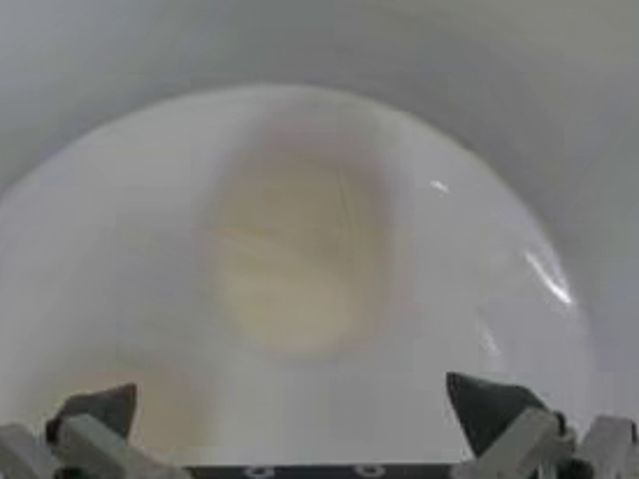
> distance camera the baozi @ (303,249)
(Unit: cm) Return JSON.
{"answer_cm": 34.4}
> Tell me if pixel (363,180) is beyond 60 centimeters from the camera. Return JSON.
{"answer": false}
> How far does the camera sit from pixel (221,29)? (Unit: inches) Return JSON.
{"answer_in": 13.2}
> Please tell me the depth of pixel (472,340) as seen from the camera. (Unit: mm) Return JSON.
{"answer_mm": 375}
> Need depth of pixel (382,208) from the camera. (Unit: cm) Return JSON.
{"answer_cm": 35.4}
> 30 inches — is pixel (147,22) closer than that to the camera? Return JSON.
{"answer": true}
